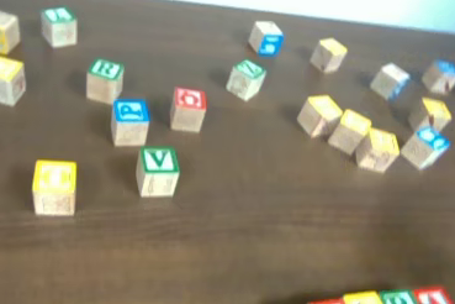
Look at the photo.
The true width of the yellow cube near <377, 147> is 4.1 cm.
